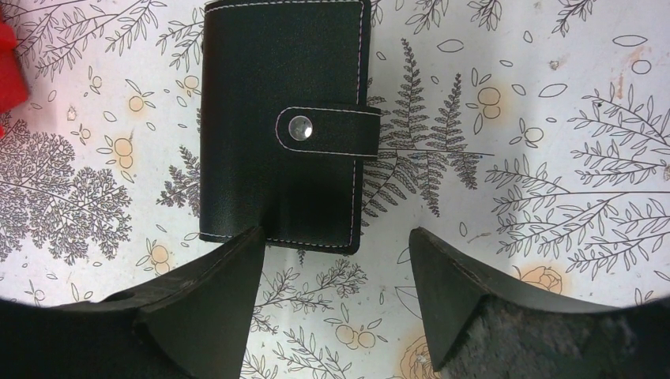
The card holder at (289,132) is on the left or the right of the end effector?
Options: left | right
left
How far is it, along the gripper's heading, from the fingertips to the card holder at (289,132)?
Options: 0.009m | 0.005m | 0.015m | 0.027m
0.027m
